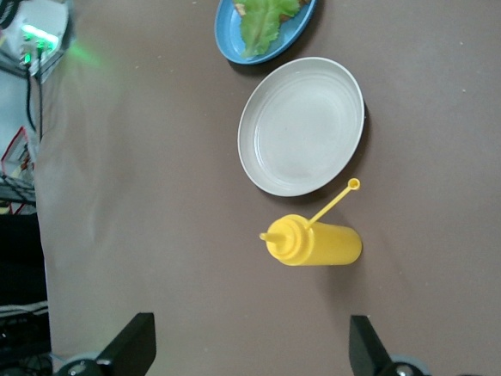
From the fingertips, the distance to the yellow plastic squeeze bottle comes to 13.9 cm.
